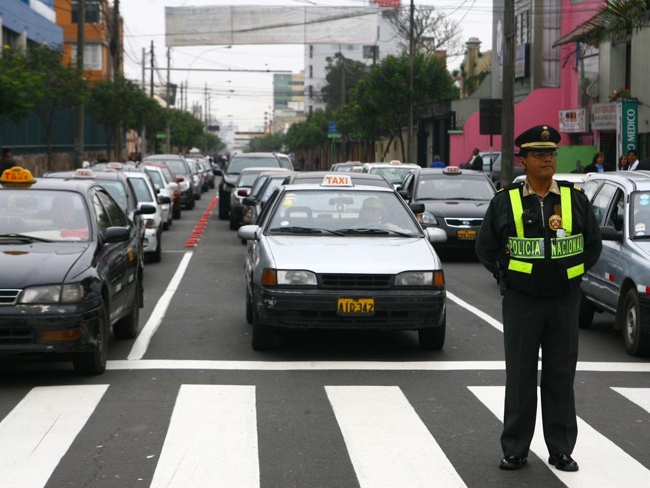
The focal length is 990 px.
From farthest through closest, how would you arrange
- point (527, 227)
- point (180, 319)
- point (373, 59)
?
point (373, 59) → point (180, 319) → point (527, 227)

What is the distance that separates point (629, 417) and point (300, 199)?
4.34 m

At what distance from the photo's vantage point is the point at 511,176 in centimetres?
2366

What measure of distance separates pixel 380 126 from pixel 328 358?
4575 centimetres

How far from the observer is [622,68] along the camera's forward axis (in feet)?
102

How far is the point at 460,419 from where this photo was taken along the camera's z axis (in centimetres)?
665

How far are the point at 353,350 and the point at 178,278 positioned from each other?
6.26m

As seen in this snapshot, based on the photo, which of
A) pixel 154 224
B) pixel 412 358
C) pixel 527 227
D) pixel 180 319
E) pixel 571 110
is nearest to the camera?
pixel 527 227

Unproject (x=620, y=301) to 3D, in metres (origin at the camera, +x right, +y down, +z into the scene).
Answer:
(2.78, 0.54, 9.32)

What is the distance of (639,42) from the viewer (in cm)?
2917

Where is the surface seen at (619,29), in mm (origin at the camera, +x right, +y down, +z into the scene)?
(5729, -4179, 19273)

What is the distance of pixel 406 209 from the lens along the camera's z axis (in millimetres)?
9971

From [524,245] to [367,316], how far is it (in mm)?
3086

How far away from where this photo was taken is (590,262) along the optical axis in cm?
547

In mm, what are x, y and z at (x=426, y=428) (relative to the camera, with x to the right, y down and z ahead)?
(657, 1190, 6402)

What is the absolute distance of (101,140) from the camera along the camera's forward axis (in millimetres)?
65980

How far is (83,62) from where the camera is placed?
3581 cm

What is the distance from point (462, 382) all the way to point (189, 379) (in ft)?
7.08

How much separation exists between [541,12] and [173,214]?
19.5m

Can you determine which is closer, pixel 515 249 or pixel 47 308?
pixel 515 249

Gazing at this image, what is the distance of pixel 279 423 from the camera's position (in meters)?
6.49

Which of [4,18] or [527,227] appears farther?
[4,18]

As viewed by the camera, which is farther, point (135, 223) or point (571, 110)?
point (571, 110)
